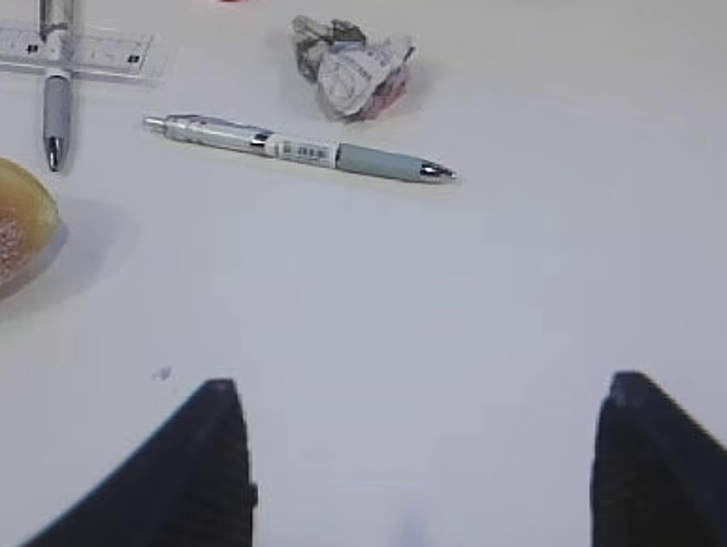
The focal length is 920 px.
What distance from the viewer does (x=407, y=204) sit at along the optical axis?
1.373 ft

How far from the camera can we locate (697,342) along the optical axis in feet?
1.234

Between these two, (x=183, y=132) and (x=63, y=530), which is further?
(x=183, y=132)

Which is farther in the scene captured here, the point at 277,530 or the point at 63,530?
the point at 277,530

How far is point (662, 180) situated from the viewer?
426 mm

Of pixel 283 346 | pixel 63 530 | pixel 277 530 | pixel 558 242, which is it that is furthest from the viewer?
pixel 558 242

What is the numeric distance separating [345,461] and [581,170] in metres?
0.179

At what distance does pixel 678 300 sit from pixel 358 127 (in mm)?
170

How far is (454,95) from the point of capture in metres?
0.459

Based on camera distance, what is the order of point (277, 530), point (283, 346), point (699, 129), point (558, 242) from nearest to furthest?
point (277, 530), point (283, 346), point (558, 242), point (699, 129)

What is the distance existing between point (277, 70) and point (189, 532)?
15.68 inches

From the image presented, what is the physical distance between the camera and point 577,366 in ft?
1.217

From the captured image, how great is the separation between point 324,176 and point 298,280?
0.191 ft

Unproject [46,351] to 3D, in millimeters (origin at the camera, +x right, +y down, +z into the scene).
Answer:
(-124, 30, 378)

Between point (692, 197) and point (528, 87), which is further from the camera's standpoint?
point (528, 87)

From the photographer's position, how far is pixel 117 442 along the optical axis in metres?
0.356

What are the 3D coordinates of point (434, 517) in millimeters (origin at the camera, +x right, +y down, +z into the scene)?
(26, 87, 338)

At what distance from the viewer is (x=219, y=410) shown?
0.108 m

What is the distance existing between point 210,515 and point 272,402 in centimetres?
26.5

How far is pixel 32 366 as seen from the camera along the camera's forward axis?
374mm

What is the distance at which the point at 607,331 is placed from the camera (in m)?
0.380

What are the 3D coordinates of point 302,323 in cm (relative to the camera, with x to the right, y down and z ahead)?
(-2.5, 2.0, 38.4)

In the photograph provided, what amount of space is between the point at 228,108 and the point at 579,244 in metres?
0.182
